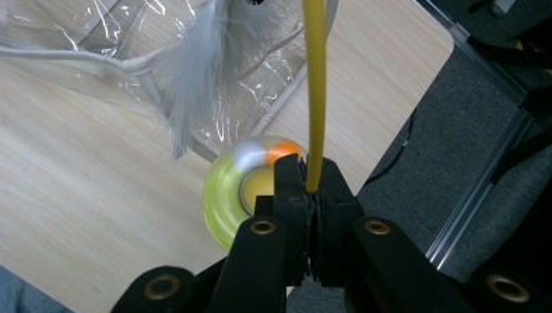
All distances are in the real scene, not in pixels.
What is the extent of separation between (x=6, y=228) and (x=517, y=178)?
1527 mm

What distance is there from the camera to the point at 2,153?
34.2cm

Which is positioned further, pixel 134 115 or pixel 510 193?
pixel 510 193

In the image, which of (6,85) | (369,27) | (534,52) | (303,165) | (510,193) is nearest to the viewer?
(303,165)

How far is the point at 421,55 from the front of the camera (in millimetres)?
446

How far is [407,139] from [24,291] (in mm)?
1124

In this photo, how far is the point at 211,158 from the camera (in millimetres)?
381

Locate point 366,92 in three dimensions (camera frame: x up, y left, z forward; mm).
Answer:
(89, -127, 426)

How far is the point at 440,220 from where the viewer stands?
3.709ft

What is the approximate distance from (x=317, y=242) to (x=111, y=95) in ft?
1.20

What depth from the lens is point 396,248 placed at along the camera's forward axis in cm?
6.4

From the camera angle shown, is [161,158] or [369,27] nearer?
[161,158]

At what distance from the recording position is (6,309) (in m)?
0.34

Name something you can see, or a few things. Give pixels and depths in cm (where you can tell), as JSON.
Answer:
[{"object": "bag", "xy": [85, 28], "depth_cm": 36.5}, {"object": "yellow wand", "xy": [315, 91]}]

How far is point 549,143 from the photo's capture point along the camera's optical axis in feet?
3.43

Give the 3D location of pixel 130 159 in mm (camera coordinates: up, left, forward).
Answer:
(-4, 176, 365)

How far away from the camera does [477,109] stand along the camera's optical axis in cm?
118.4

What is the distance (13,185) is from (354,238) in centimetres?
41.8
